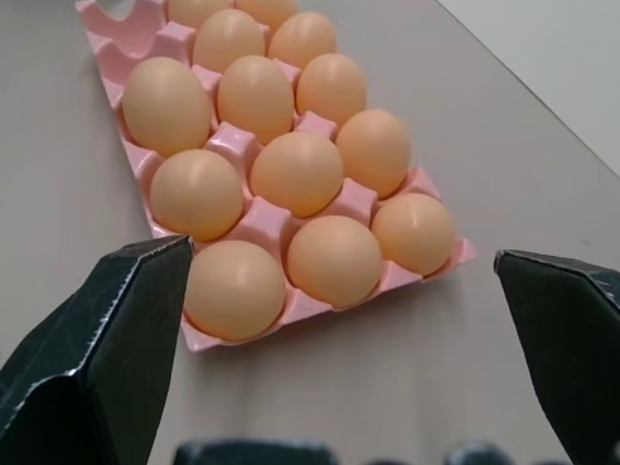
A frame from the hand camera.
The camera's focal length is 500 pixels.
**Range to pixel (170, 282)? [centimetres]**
Somewhere near 8.9cm.

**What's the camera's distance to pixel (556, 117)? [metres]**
Depth: 0.360m.

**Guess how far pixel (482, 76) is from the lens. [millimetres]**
Maybe 377mm.

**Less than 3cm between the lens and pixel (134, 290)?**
no

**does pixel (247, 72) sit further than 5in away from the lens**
yes

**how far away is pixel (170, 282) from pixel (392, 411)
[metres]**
Roughly 0.138m in a straight line.

